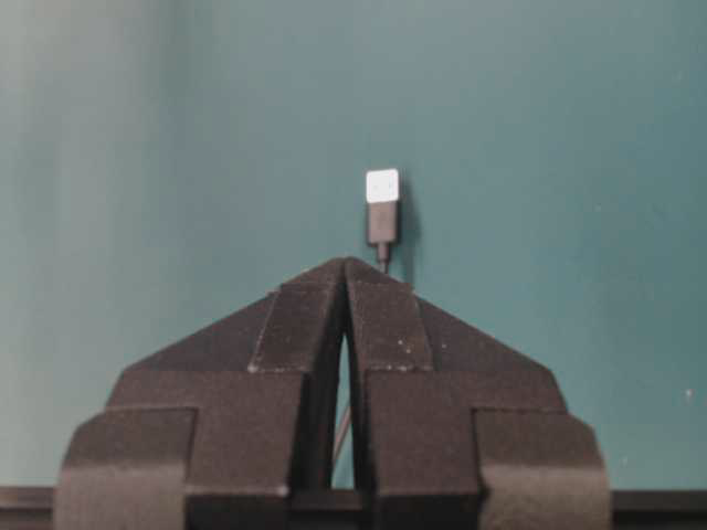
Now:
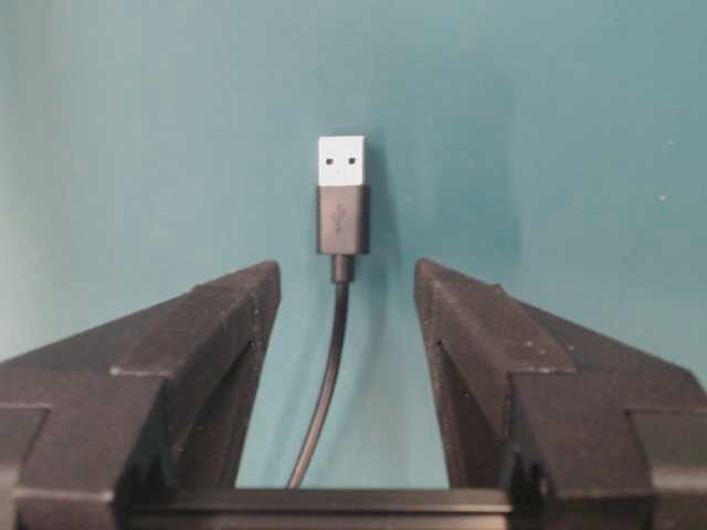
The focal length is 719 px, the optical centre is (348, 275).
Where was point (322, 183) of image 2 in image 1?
[369, 201]
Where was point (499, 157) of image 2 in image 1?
[487, 184]
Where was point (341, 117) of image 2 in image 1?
[382, 161]
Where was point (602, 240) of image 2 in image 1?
[561, 237]
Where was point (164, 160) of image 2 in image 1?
[266, 190]
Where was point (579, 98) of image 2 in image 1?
[536, 146]
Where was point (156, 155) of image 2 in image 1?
[261, 187]
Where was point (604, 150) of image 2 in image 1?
[556, 178]
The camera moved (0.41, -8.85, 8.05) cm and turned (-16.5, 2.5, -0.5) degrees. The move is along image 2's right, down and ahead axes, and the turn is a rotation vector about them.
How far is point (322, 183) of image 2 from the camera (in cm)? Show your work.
In image 1: (369, 201)
Lens distortion: small
Without the rotation = (369, 201) rotated by (16.5, -2.5, 0.5) degrees = (339, -21)
Parallax in y = -21 - 183 = -204 px
Pixels from centre = -21 - 275 = -296 px
Depth = (focal length * move down - pixels from centre * move ahead) / parallax = (719 * (-8.85) - (-296) * 8.05) / (-204) = (-6363.15 - (-2382.8)) / (-204) = -3980.35 / (-204) = 19.5 cm
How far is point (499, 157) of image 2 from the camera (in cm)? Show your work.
In image 1: (487, 184)
Lens distortion: small
Without the rotation = (487, 184) rotated by (16.5, -2.5, 0.5) degrees = (466, -38)
Parallax in y = -38 - 157 = -195 px
Pixels from centre = -38 - 275 = -313 px
Depth = (focal length * move down - pixels from centre * move ahead) / parallax = (719 * (-8.85) - (-313) * 8.05) / (-195) = (-6363.15 - (-2519.65)) / (-195) = -3843.5 / (-195) = 19.7 cm
